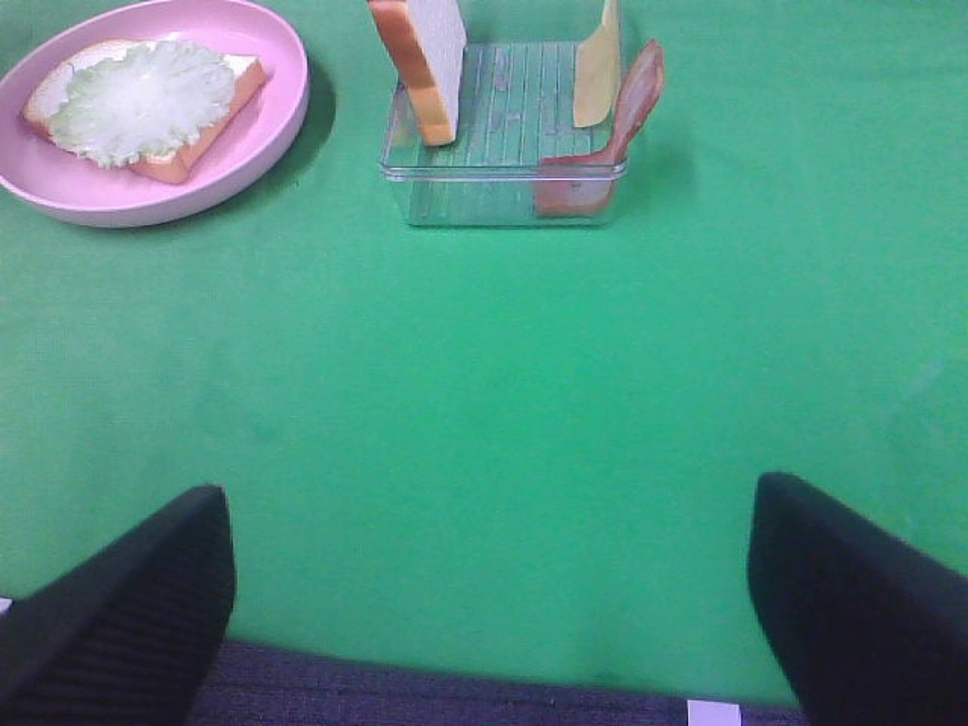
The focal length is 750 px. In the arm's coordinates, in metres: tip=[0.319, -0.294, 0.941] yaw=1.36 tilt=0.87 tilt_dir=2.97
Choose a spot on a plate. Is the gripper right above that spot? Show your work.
Plate: at (79, 192)
Spot straight below the gripper: (493, 666)
Offset right in the picture ≈ -0.248 m
Offset up in the picture ≈ 0.272 m
Picture right, in the arm's axes = (cos(yaw), sin(yaw)) = (cos(1.36), sin(1.36)) = (0.209, 0.978)
Picture up, in the arm's axes = (-sin(yaw), cos(yaw)) = (-0.978, 0.209)
Move = offset right · picture right + offset up · picture up = -0.248 · (0.209, 0.978) + 0.272 · (-0.978, 0.209) = (-0.318, -0.186) m
Goal = tip + move = (0.319, -0.294) + (-0.318, -0.186) = (0.001, -0.480) m
Length of the move = √((-0.318)² + (-0.186)²) = 0.368 m
Lined up (within 0.02 m)? 0.368 ≥ 0.02, so no
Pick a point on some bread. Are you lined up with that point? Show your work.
Bread: at (421, 31)
Spot straight below the gripper: (493, 666)
Offset right in the picture ≈ -0.035 m
Offset up in the picture ≈ 0.319 m
Picture right, in the arm's axes = (cos(yaw), sin(yaw)) = (cos(1.36), sin(1.36)) = (0.209, 0.978)
Picture up, in the arm's axes = (-sin(yaw), cos(yaw)) = (-0.978, 0.209)
Move = offset right · picture right + offset up · picture up = -0.035 · (0.209, 0.978) + 0.319 · (-0.978, 0.209) = (-0.319, 0.032) m
Goal = tip + move = (0.319, -0.294) + (-0.319, 0.032) = (0.000, -0.262) m
Length of the move = √((-0.319)² + 0.032²) = 0.321 m
Lined up (within 0.02 m)? 0.321 ≥ 0.02, so no
